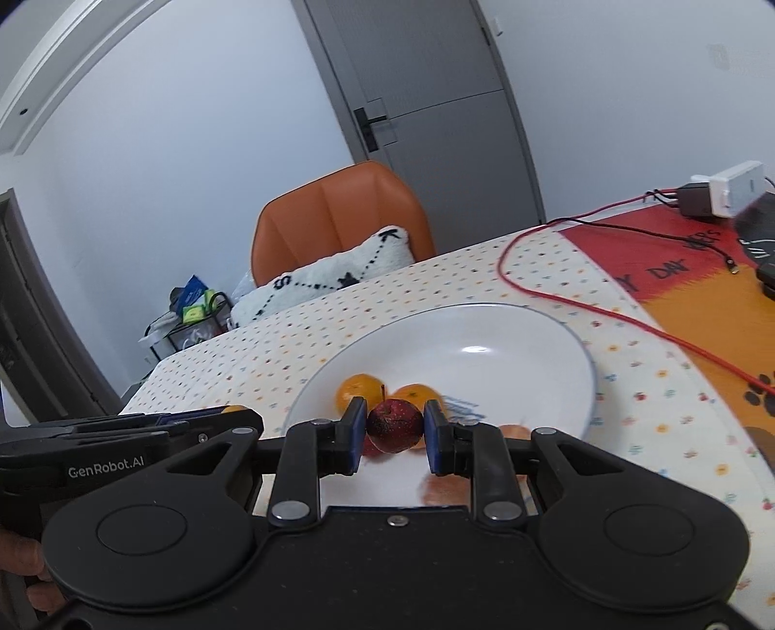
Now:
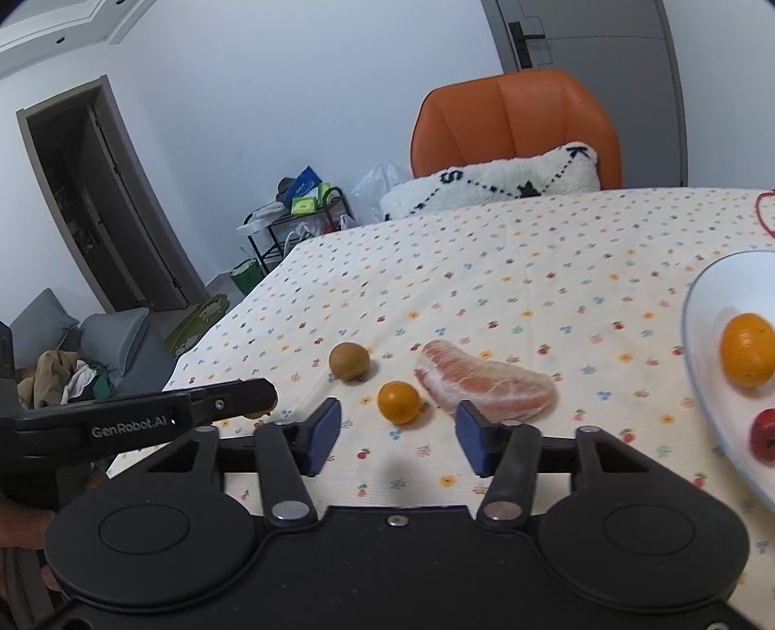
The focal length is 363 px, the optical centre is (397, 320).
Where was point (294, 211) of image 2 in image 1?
[186, 320]
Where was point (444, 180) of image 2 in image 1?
[277, 286]
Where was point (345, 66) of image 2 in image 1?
[215, 175]
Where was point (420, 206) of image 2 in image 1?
[260, 312]
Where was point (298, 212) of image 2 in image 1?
[189, 320]
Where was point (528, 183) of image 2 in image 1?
[348, 274]
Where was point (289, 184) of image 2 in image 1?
[179, 294]
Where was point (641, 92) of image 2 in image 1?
[486, 147]
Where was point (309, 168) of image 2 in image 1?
[194, 277]
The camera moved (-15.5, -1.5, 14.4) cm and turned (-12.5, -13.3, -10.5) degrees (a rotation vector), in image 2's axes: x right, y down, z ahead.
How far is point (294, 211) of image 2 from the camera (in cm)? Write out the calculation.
Match in image 1: (186, 320)
Lens distortion: too large to triangulate
Estimated depth ≈ 185.0 cm
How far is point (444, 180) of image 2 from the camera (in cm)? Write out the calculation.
Match in image 1: (277, 286)
Lens distortion: too large to triangulate
Estimated depth ≈ 70.3 cm
